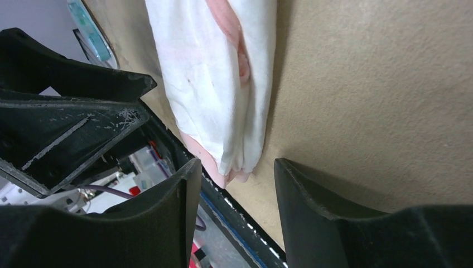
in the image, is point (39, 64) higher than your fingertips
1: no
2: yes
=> 2: yes
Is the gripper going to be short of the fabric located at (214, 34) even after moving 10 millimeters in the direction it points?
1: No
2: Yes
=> 2: Yes
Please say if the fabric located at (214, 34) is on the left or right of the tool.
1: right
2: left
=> 2: left
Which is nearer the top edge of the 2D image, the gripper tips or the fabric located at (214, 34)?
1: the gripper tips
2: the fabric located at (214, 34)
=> 2: the fabric located at (214, 34)
